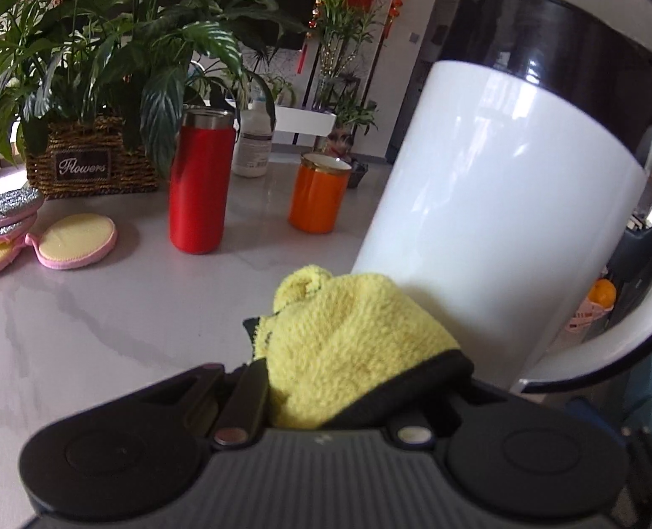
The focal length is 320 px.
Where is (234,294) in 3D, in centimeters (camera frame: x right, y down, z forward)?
(-9.2, 3.0, 30.6)

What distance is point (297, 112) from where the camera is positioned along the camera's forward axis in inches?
77.11

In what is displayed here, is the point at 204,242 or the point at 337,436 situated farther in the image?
the point at 204,242

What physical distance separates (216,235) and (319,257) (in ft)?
0.440

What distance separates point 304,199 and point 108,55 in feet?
1.059

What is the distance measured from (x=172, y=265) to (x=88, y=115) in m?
0.201

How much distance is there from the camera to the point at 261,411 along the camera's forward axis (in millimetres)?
67

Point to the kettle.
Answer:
(496, 210)

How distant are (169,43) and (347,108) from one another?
222.6cm

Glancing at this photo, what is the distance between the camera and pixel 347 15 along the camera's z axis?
5.528ft

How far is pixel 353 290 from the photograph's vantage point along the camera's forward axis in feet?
0.306

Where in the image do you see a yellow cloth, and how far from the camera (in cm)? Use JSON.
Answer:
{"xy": [345, 340], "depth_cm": 8.3}

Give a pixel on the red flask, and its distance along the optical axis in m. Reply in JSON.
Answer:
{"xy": [200, 181], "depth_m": 0.290}

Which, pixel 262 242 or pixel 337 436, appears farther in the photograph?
pixel 262 242

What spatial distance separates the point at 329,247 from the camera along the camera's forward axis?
43.2 centimetres

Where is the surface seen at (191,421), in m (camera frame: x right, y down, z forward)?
(-0.031, 0.036, 0.061)

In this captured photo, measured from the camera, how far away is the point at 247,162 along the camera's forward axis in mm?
548

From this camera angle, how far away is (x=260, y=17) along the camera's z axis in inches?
10.69

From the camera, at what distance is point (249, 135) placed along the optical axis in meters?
0.520

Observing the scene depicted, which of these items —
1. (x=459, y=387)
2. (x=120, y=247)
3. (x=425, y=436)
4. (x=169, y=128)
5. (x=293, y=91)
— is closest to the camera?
(x=425, y=436)
